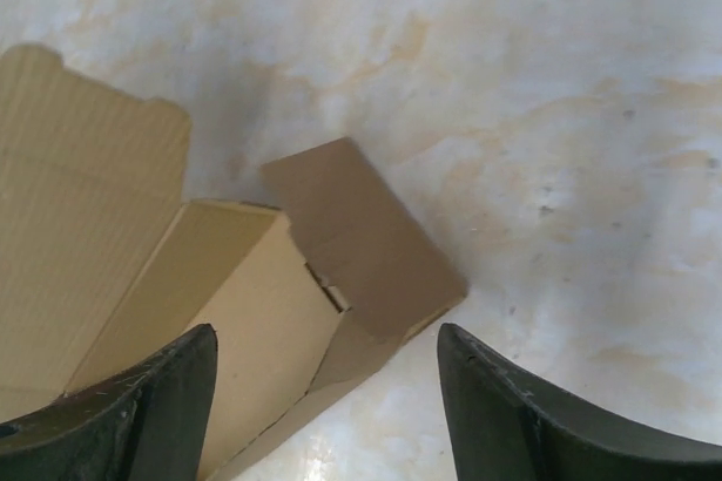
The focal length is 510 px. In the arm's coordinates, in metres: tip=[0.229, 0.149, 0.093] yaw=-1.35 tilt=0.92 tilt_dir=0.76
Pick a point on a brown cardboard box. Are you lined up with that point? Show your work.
Brown cardboard box: pixel (34, 266)
Going straight down, the gripper lands at: (411, 303)
Offset right in the image ≈ -0.156 m
Offset up in the image ≈ 0.008 m
Image right, in the arm's axes = (cos(yaw), sin(yaw)) = (cos(-1.35), sin(-1.35)) = (0.219, -0.976)
Image up, in the arm's axes = (-sin(yaw), cos(yaw)) = (0.976, 0.219)
Move = offset right × image right + offset up × image up = -0.156 × (0.219, -0.976) + 0.008 × (0.976, 0.219) = (-0.026, 0.154) m
Goal = tip + move = (0.229, 0.149) + (-0.026, 0.154) = (0.203, 0.303) m
Length of the move = √((-0.026)² + 0.154²) = 0.156 m
Lined up (within 0.02 m)? 0.156 ≥ 0.02, so no
